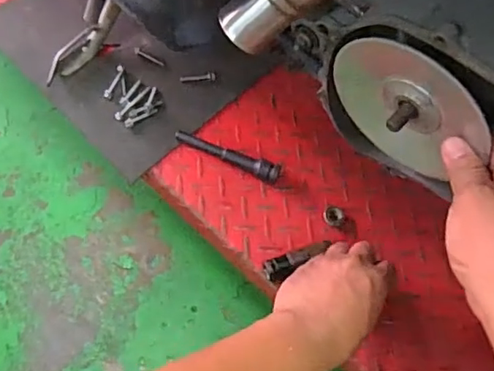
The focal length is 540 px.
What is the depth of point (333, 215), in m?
0.588
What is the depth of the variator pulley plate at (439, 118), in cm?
41.1
